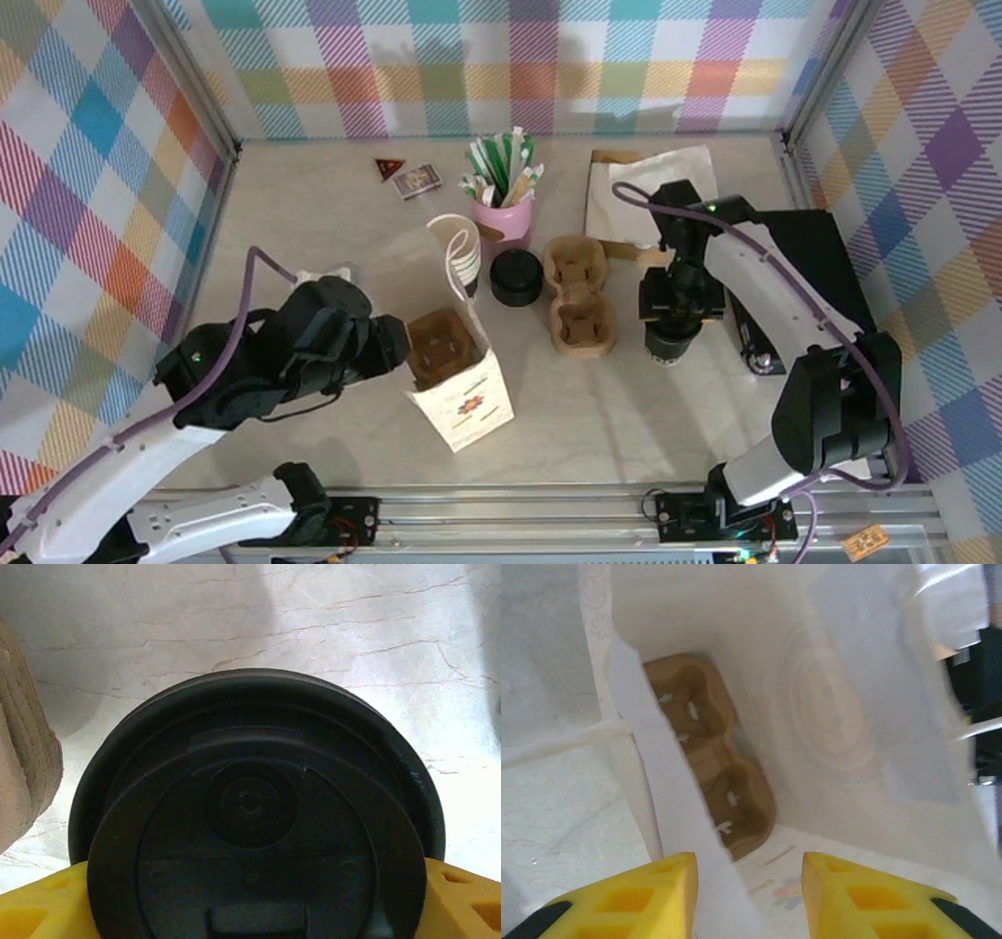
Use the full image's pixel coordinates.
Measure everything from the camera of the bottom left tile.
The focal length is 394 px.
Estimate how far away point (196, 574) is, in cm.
17.7
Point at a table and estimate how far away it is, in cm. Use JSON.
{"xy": [335, 608], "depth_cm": 18.6}
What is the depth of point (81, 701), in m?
0.196
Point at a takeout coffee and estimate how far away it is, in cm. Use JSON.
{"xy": [254, 827], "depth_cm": 7.6}
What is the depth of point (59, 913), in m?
0.068
